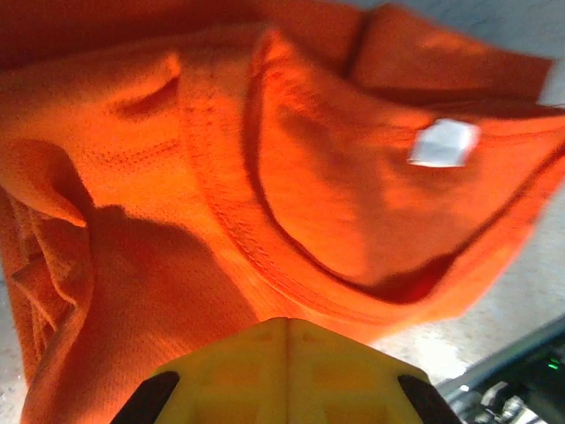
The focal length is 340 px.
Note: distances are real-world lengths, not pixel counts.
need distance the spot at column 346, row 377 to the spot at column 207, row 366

2.9cm

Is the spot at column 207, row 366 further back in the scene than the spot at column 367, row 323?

nope

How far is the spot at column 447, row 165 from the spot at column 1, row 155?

13.7cm

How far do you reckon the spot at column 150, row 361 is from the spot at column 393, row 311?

8.9cm

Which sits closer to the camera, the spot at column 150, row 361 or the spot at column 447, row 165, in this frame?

the spot at column 150, row 361

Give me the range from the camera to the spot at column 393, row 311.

13.4cm

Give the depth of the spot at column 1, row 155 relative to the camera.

7.4cm

